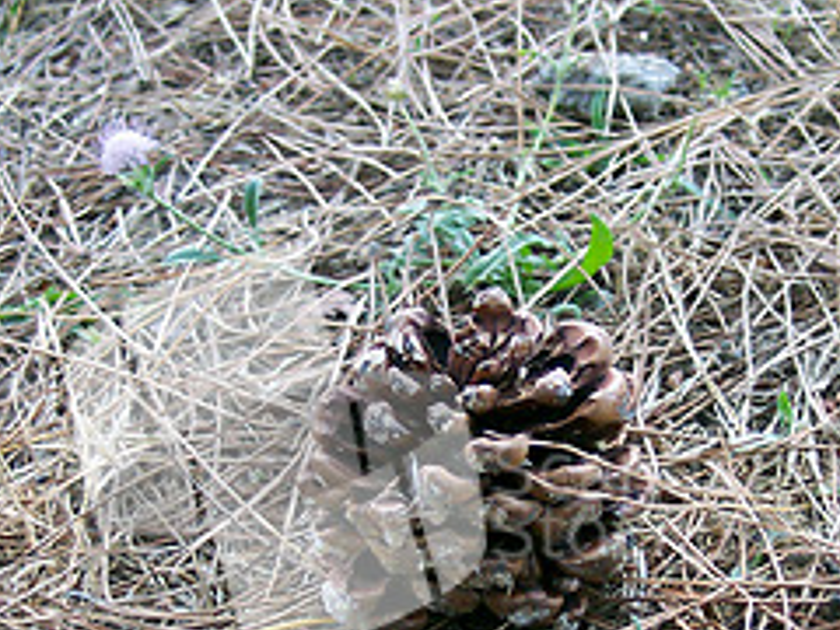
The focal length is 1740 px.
Q1. What's the spatial distance between the small green plant at (502,260) and the pine cone at (474,470)?
A1. 12.5cm.

Q2. Planning a pinch grasp on the pine cone at (474,470): how wide is it?
A2. 9.1cm.

